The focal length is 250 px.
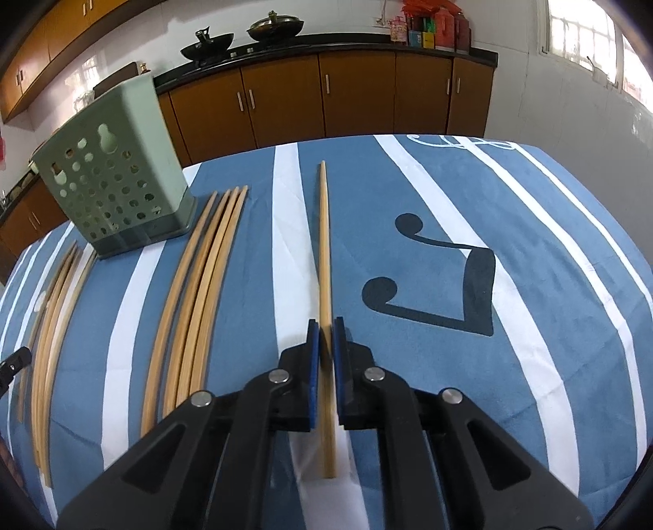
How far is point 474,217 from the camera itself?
0.188m

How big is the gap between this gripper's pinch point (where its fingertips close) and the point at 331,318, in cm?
1.0

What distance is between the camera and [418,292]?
0.469 ft

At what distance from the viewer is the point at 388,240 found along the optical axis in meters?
0.174

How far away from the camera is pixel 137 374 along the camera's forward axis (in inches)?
4.51

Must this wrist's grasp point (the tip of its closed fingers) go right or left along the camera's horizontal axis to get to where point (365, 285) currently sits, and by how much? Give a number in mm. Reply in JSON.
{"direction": "right", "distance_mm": 23}

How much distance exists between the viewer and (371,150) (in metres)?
0.274

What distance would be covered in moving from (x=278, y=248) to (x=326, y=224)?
0.127 feet

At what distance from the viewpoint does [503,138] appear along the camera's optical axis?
1.206 metres

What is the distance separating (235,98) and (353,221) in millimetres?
1200

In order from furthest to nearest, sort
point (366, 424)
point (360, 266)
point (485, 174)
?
point (485, 174) > point (360, 266) > point (366, 424)

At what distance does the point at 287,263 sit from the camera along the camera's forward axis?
0.544ft

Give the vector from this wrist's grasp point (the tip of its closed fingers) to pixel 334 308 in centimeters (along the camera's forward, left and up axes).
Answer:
(1.2, -0.4, 1.3)

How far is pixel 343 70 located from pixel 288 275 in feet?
4.218

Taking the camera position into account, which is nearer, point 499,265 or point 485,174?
point 499,265

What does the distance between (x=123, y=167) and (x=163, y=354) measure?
141 millimetres

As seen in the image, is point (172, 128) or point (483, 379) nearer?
point (483, 379)

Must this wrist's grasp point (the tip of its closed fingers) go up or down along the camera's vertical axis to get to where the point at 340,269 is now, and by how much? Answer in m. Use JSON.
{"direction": "up", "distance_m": 0.035}

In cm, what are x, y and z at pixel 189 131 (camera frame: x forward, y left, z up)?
(101.9, 70.2, 69.8)

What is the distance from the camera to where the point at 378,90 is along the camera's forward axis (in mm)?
1085

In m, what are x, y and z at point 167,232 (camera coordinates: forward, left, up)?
(0.193, 0.143, 0.030)

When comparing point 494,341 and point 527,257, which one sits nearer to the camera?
point 494,341

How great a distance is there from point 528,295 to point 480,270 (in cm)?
4.3

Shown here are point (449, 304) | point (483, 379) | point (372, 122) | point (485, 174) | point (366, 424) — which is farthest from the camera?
point (372, 122)

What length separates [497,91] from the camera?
1044 millimetres

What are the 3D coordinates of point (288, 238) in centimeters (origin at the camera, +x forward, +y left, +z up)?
(18.2, 2.7, 2.0)

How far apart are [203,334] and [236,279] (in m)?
0.044
